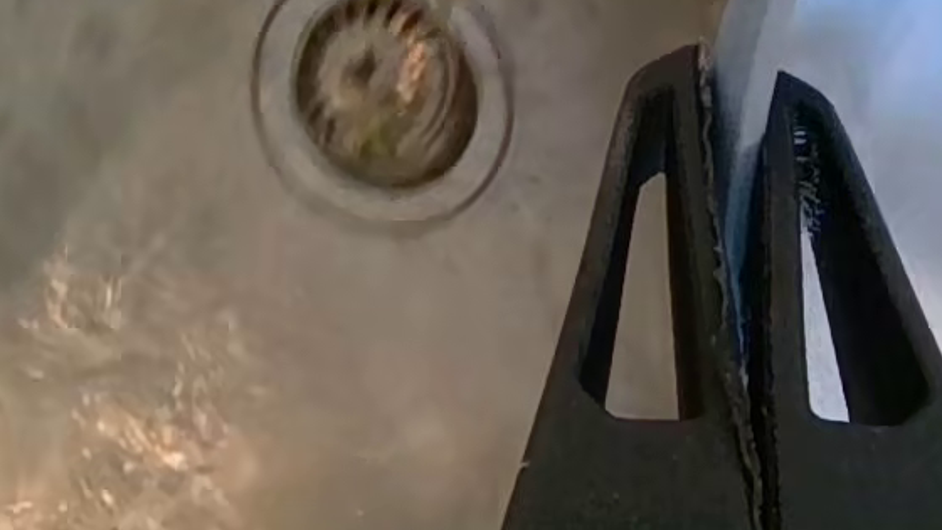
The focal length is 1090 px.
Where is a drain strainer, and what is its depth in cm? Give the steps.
Location: (377, 53)
Edge pixels: (254, 88), (507, 88)
Apparent size = 507 - 254 = 253 px
Physical size ≈ 11.2 cm
Distance = focal length * physical size / apparent size = 1090 * 11.2 / 253 = 48.3 cm
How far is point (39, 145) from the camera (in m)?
0.38
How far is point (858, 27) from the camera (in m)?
0.16
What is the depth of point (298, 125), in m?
0.43
